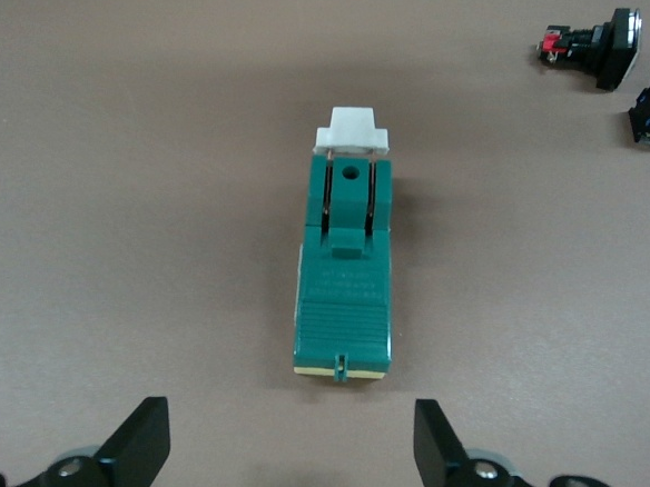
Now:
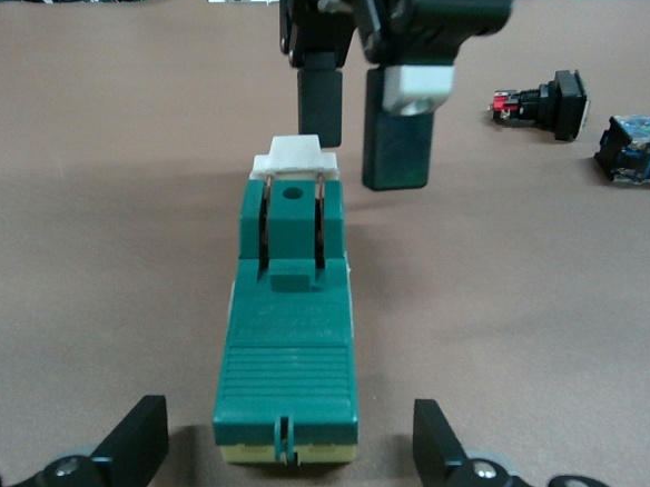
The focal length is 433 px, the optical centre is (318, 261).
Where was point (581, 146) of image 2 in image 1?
[620, 97]
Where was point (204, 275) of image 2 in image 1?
[269, 221]
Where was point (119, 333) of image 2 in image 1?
[209, 269]
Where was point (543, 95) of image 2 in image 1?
[595, 39]
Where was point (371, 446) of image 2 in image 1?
[395, 368]
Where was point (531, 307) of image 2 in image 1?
[531, 268]
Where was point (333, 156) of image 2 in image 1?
[385, 132]
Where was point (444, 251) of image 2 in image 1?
[469, 211]
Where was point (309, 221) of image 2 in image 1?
[364, 201]
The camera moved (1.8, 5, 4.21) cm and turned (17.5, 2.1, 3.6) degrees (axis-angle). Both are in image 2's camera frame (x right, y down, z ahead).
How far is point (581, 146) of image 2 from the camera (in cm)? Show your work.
Same point in image 1: (620, 97)
Lens distortion: small
Without the rotation = (620, 97) rotated by (-17.5, -2.1, -3.6) degrees = (572, 222)
Disparity in y = 222 − 146 = 76 px
Pixels from centre = 222 − 261 = -39 px
Depth = (focal length × move down − pixels from centre × move ahead) ÷ disparity = (433 × 5 − (-39) × 4.21) ÷ 76 = (2165 − (-164.19)) ÷ 76 = 2329.19 ÷ 76 = 30.6 cm
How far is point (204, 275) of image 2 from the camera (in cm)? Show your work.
Same point in image 1: (269, 221)
Lens distortion: small
Without the rotation = (269, 221) rotated by (-17.5, -2.1, -3.6) degrees = (253, 359)
Disparity in y = 359 − 275 = 84 px
Pixels from centre = 359 − 261 = 98 px
Depth = (focal length × move down − pixels from centre × move ahead) ÷ disparity = (433 × 5 − 98 × 4.21) ÷ 84 = (2165 − 412.58) ÷ 84 = 1752.42 ÷ 84 = 20.9 cm
